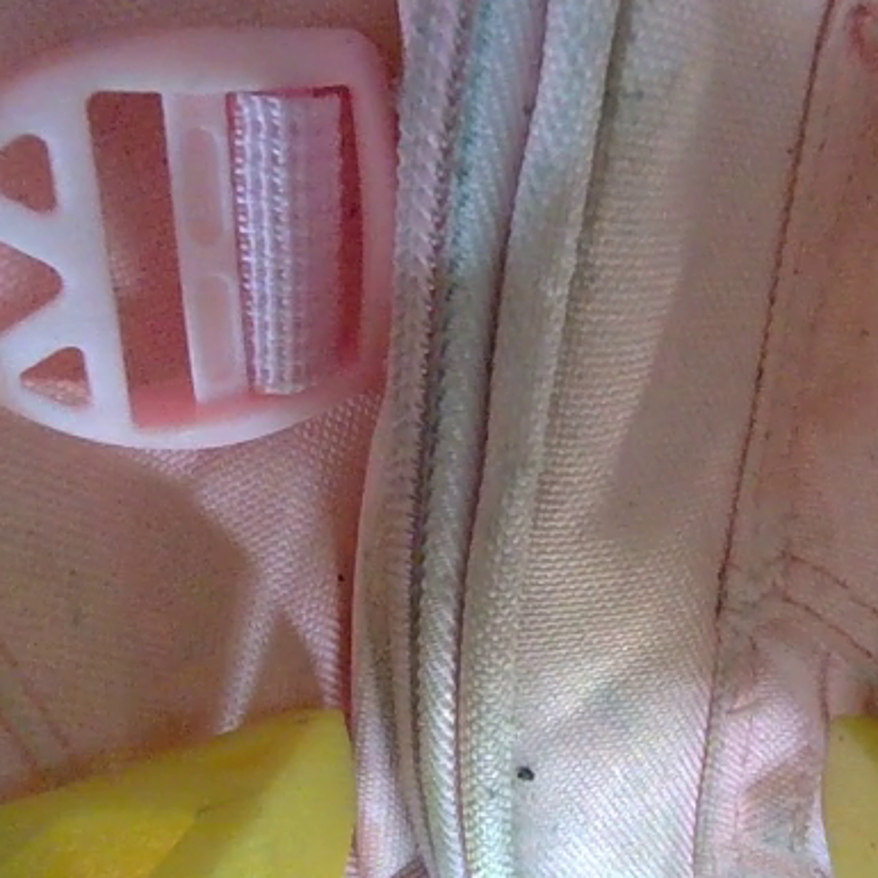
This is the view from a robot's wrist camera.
In a straight line, how far is the bag at 826,381 from the fingertips? Spell it out.
Two inches

